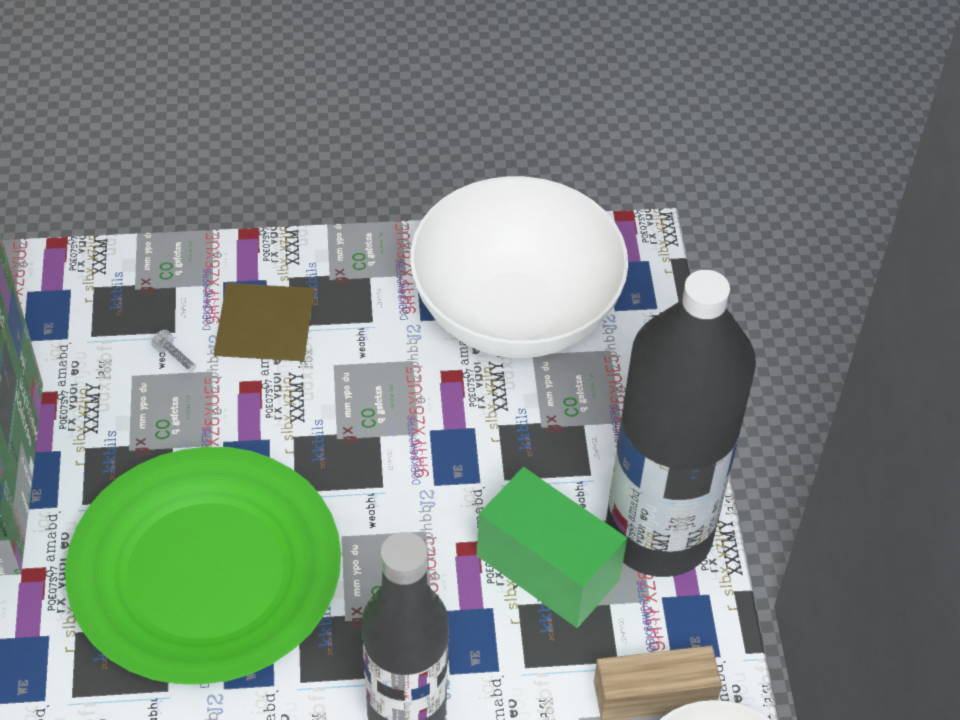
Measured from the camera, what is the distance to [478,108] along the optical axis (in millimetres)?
2864

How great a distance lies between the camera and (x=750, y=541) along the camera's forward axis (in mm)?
2403

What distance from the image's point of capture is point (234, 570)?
4.720ft

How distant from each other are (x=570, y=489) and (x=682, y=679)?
20.9 cm

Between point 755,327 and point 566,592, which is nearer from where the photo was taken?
point 566,592

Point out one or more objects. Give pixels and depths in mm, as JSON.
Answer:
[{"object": "tile", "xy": [264, 322], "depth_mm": 1586}, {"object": "bolt", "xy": [167, 345], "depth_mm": 1559}]

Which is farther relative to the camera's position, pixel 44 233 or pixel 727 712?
pixel 44 233

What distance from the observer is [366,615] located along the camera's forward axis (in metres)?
1.256

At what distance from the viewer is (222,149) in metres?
2.798

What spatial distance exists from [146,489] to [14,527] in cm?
11.1

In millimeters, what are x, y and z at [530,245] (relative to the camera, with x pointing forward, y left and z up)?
(1632, -45, 102)

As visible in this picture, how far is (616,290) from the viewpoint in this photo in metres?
1.555

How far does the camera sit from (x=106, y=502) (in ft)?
4.787

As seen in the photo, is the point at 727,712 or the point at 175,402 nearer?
the point at 727,712

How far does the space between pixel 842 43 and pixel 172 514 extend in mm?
1836

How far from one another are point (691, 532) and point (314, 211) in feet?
4.702

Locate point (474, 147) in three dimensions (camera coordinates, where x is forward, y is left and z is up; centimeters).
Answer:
(281.4, 0.8, 32.7)

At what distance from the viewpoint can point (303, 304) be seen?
1.599 meters
